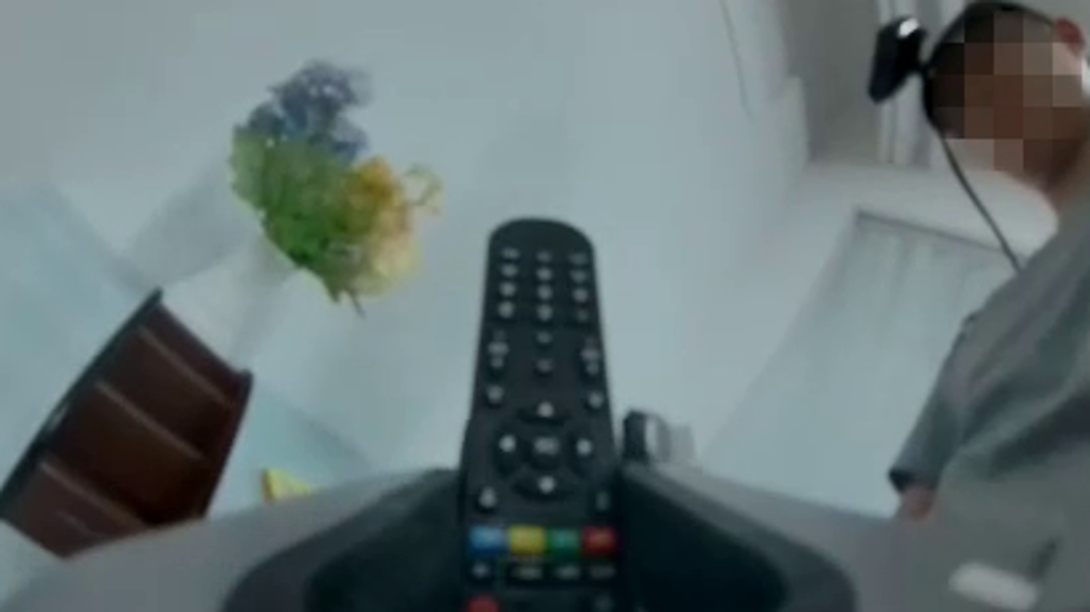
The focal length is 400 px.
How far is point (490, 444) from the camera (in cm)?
10.2
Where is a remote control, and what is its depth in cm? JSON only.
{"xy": [540, 391], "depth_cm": 10.9}
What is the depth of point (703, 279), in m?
1.211
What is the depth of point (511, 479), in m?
0.098
